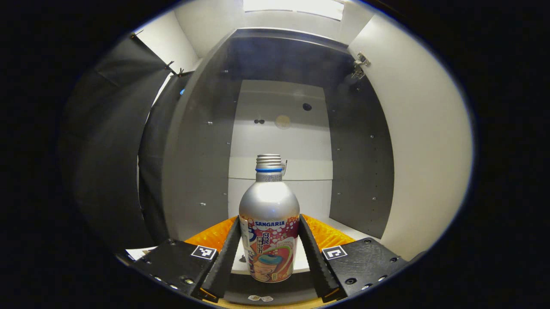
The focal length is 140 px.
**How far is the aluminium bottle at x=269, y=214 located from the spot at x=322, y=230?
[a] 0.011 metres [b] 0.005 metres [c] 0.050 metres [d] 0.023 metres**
c

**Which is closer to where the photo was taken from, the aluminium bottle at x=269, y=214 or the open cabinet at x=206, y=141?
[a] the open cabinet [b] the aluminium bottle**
b

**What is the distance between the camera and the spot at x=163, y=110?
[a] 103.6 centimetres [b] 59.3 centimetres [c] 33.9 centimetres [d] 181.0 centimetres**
b

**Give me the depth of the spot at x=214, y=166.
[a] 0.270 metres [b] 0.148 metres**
a

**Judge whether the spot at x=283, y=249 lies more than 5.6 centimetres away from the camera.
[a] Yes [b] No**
a

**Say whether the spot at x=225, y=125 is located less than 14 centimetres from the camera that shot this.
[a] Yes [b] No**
b

